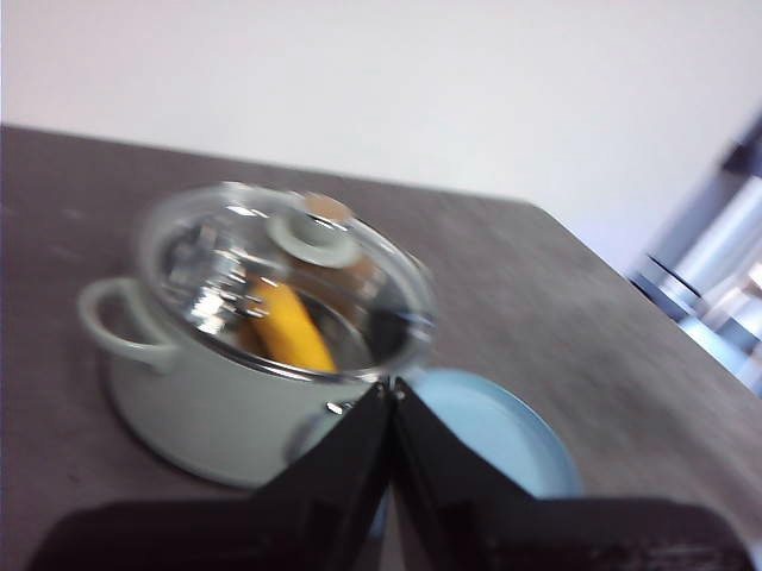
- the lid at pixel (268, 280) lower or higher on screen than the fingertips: Higher
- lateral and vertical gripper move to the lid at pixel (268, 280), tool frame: Left by 4.4 inches and down by 3.9 inches
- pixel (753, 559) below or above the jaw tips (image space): Below
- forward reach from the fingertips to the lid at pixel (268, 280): 14.0 inches
